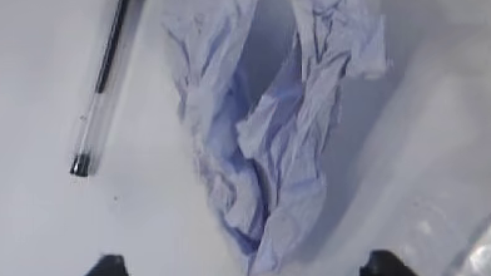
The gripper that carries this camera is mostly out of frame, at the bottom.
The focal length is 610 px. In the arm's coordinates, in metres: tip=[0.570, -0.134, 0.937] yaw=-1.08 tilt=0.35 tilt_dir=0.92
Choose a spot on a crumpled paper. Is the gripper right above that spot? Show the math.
Crumpled paper: at (269, 134)
Where the gripper would land: (278, 178)
Offset right in the picture ≈ -0.003 m
Offset up in the picture ≈ 0.016 m
Picture right, in the arm's axes = (cos(yaw), sin(yaw)) = (cos(-1.08), sin(-1.08)) = (0.471, -0.882)
Picture up, in the arm's axes = (-sin(yaw), cos(yaw)) = (0.882, 0.471)
Move = offset right * picture right + offset up * picture up = -0.003 * (0.471, -0.882) + 0.016 * (0.882, 0.471) = (0.013, 0.010) m
New position = tip + move = (0.570, -0.134) + (0.013, 0.010) = (0.583, -0.124) m
Distance to move = sqrt(0.013^2 + 0.010^2) = 0.016 m
Lined up (within 0.02 m)? 0.016 < 0.02, so yes
